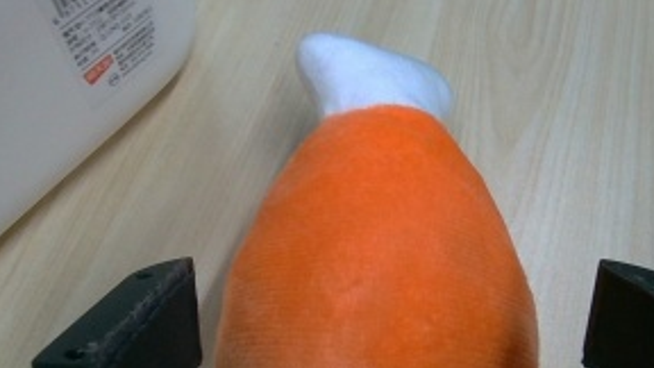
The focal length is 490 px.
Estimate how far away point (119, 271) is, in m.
0.15
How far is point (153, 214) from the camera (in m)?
0.16
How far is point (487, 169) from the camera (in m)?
0.18
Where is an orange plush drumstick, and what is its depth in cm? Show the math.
Position in the image: (378, 346)
Endpoints: (228, 280), (525, 280)
Size in pixels = 525 − 228 = 297 px
Actual size ≈ 5.7 cm
Distance from the camera = focal length × actual size ÷ size in pixels = 490 × 5.7 ÷ 297 = 9.4 cm
